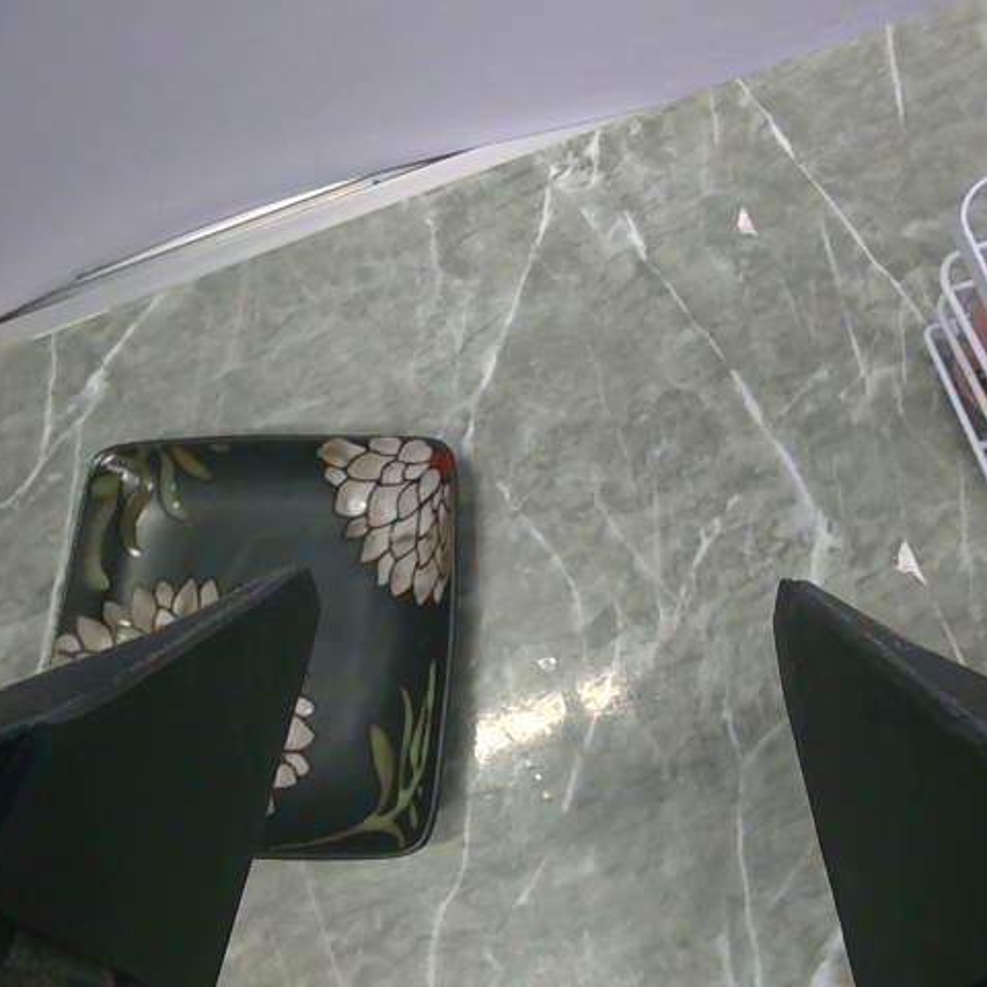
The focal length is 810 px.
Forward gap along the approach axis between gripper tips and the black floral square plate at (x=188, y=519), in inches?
Looks like 6.5in.
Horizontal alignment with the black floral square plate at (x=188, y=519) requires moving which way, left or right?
Easy: left.
